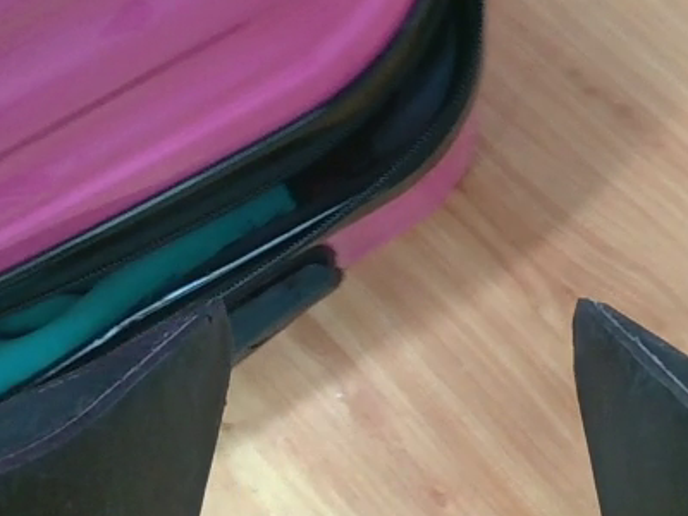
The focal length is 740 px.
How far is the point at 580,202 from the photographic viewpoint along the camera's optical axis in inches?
12.90

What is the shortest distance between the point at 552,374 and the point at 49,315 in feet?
0.675

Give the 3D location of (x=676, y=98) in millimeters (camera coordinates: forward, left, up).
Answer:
(322, -152, 72)

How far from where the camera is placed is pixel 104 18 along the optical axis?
162 mm

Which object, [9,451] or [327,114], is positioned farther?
[327,114]

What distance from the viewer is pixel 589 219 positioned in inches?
12.83

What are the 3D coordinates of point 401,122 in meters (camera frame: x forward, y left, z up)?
(0.229, -0.019, 0.042)

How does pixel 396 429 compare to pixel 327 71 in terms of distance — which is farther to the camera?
pixel 396 429

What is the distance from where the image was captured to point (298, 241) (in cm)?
23.7

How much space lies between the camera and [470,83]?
0.754ft

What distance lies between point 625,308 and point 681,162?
71 mm

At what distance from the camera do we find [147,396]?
105 mm

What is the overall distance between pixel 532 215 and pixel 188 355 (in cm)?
23.9

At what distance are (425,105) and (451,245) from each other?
11.9cm

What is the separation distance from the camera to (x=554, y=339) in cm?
32.5

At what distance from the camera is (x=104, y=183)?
20.2 centimetres

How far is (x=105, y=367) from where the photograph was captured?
10.8cm

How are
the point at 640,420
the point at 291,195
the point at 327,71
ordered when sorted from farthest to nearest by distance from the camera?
the point at 291,195 > the point at 327,71 > the point at 640,420

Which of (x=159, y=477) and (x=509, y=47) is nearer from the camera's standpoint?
(x=159, y=477)

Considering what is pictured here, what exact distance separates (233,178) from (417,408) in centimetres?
16.5

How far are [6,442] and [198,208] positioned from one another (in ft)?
0.464

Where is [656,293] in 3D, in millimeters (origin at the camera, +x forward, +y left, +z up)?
(316, -138, -16)

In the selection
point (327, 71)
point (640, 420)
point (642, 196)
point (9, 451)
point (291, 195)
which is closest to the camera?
point (9, 451)
